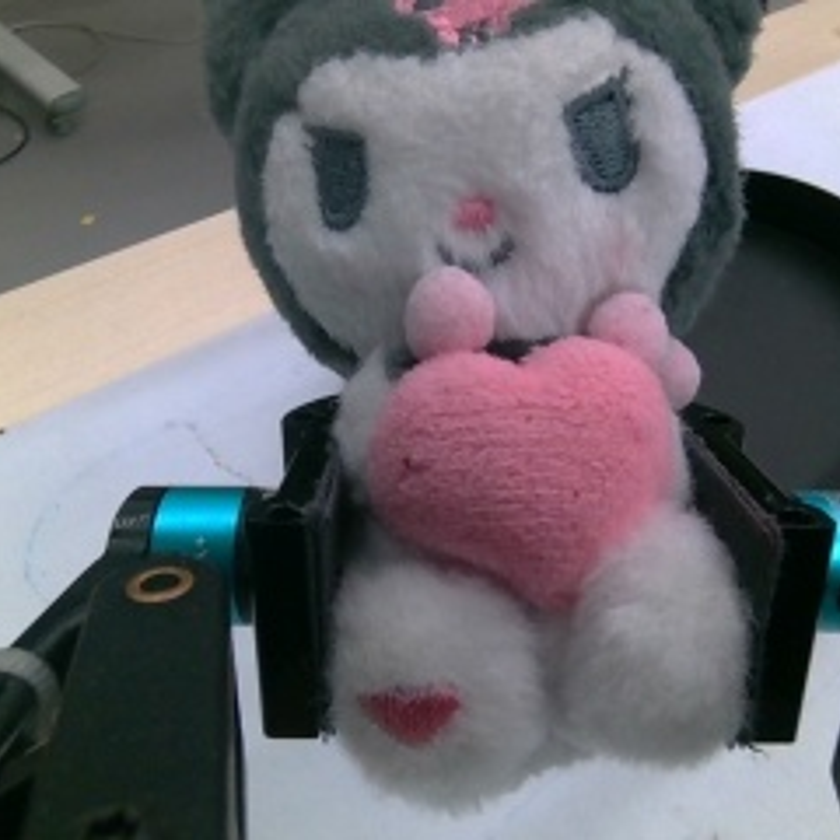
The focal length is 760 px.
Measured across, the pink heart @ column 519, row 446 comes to 23 mm.
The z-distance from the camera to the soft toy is 64 mm.
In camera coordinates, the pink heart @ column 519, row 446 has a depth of 59 mm.
